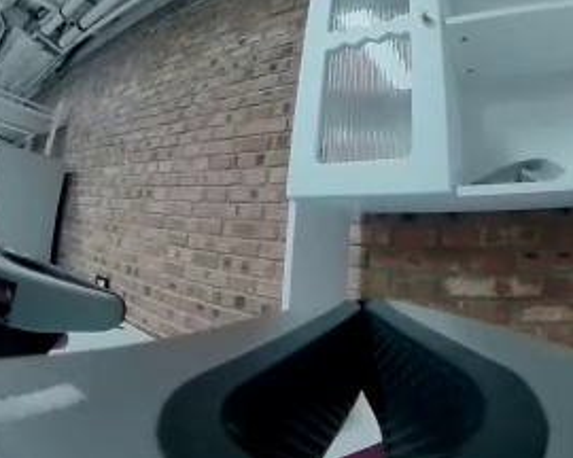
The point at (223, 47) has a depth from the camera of 129 centimeters.
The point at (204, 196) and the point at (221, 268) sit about 28 centimeters from each other.
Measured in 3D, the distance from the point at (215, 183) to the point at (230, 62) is 52 centimeters.
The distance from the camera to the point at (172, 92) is 148 centimeters.
